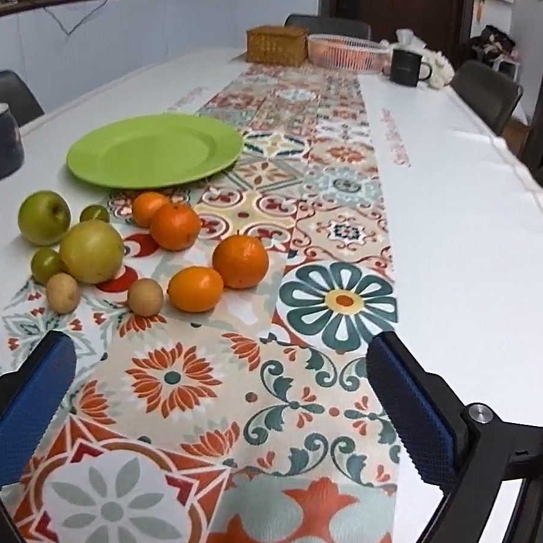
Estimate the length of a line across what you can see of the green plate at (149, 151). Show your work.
True span ≈ 21.8 cm
Edge pixels: (66, 161), (242, 141)
Span in pixels = √((242 − 66)² + (161 − 141)²) = 177 px
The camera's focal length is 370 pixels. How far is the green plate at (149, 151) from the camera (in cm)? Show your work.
Distance = focal length × true span / span in pixels = 370 × 21.8 / 177 = 45.6 cm
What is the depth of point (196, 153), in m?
0.46
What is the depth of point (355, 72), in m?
0.94
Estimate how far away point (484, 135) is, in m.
0.58
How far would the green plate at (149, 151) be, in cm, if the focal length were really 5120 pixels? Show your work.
Distance = focal length × true span / span in pixels = 5120 × 21.8 / 177 = 630.6 cm
